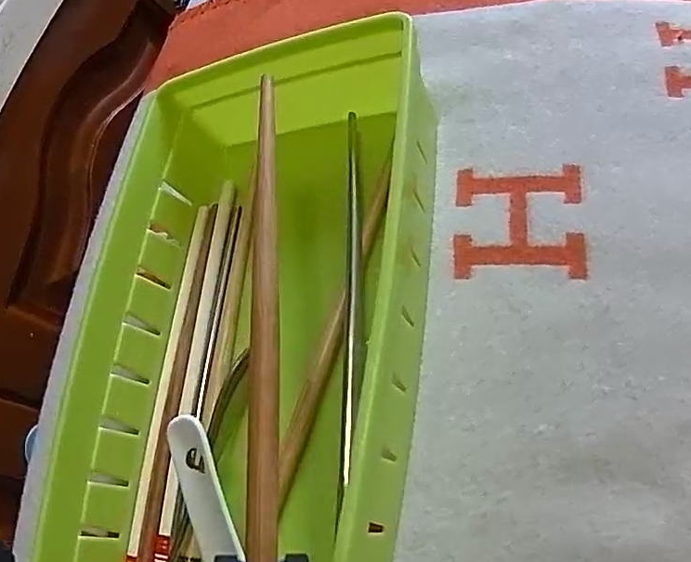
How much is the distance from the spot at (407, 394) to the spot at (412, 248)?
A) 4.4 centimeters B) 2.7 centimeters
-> A
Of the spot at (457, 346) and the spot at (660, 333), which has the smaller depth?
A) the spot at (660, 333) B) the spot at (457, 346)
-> A
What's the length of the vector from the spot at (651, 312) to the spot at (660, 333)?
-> 0.7 centimeters
